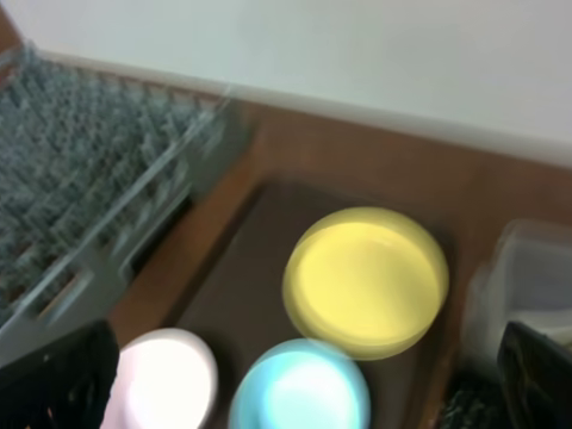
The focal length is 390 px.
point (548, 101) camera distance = 0.526 metres.
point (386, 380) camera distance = 0.404 metres.
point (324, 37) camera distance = 0.605 metres.
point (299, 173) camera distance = 0.614 metres.
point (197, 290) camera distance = 0.498 metres.
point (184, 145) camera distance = 0.533 metres.
